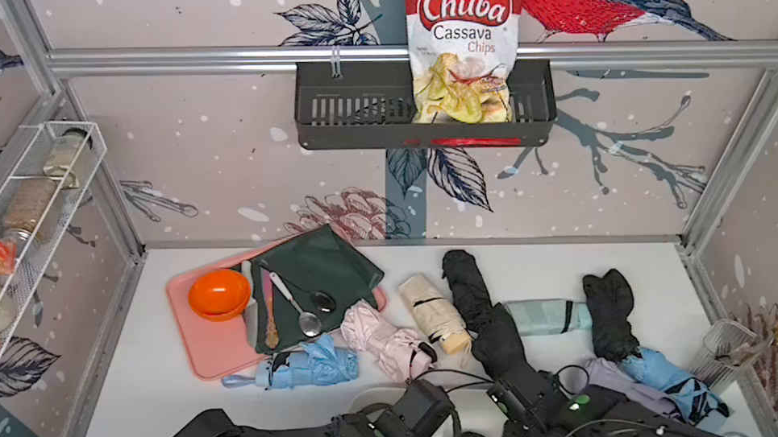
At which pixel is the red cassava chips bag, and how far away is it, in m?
(463, 39), 0.840 m
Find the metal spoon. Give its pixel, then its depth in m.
(309, 323), 1.100 m
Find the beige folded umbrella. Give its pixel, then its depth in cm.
(430, 311), 106.7 cm
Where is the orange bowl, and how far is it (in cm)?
(217, 295), 109.0 cm
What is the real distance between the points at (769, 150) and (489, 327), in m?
0.585
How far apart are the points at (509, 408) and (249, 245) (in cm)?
73.2
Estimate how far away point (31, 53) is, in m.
0.916
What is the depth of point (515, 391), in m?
0.697
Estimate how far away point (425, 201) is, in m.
1.228
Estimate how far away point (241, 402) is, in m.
1.004
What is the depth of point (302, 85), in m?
0.933
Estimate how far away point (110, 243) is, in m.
1.214
